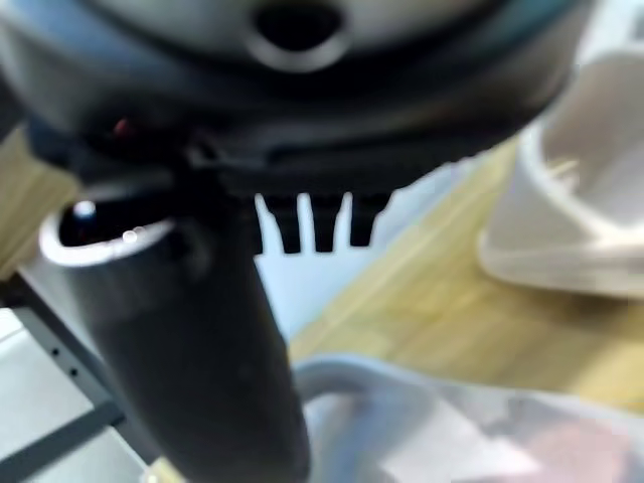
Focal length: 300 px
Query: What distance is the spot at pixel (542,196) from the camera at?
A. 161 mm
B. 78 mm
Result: A. 161 mm
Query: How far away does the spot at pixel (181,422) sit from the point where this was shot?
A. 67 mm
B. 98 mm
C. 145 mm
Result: A. 67 mm
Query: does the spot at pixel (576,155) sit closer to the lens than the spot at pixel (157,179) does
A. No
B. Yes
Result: A. No
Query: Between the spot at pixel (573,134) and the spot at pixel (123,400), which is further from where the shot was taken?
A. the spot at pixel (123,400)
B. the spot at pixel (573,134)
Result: B. the spot at pixel (573,134)
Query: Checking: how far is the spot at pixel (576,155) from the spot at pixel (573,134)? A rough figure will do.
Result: 15 mm
